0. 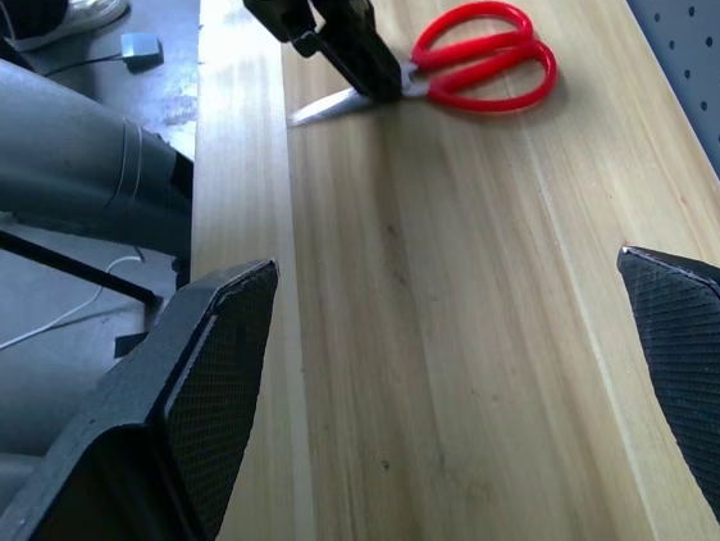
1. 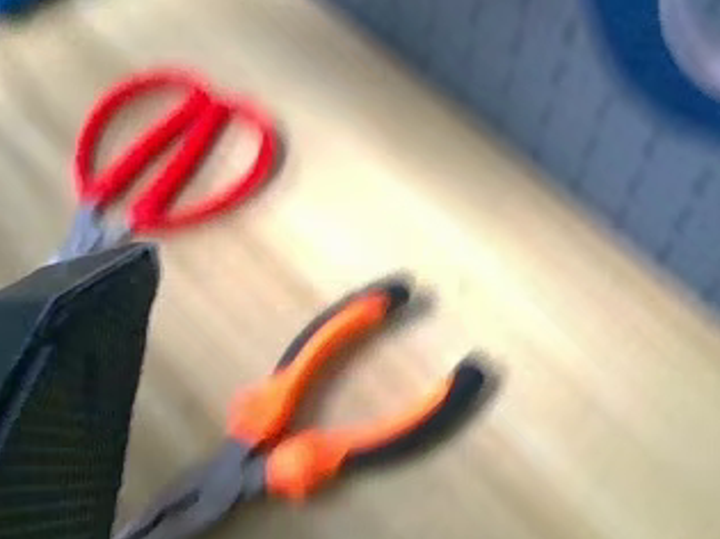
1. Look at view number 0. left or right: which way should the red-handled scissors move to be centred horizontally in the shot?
left
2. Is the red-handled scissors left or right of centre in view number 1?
left
